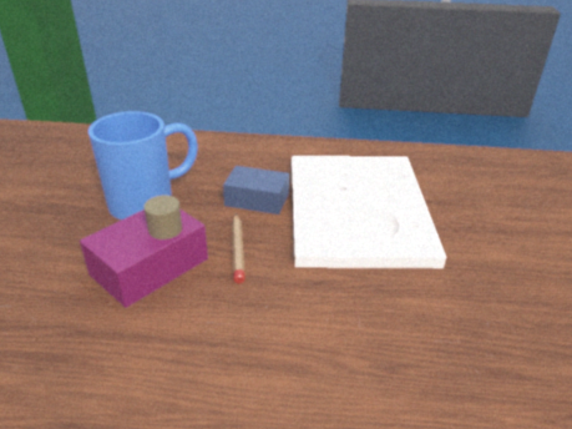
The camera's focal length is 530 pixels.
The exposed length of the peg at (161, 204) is 27 millimeters.
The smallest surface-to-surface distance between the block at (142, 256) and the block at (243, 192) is 71 millimeters.
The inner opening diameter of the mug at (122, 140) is 66 millimeters.
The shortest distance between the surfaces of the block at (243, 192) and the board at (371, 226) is 5 millimeters.
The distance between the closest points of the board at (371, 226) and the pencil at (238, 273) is 49 millimeters.
